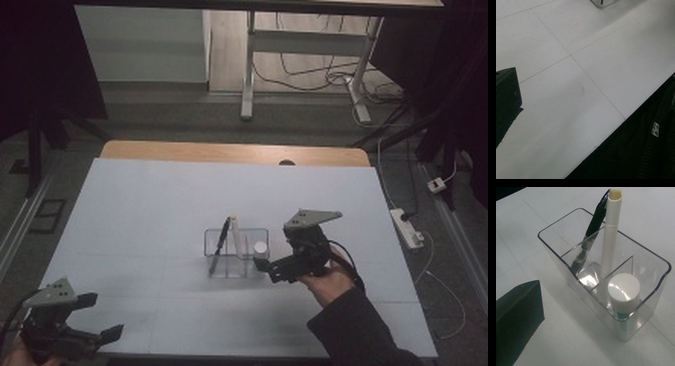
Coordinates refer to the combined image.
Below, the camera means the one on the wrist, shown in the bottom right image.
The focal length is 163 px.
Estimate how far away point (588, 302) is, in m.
0.21
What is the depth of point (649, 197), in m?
0.35
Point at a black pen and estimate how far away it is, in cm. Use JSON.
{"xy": [591, 232], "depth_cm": 17.5}
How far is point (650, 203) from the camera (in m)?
0.34
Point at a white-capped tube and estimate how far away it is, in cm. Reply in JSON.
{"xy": [623, 289], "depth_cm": 12.5}
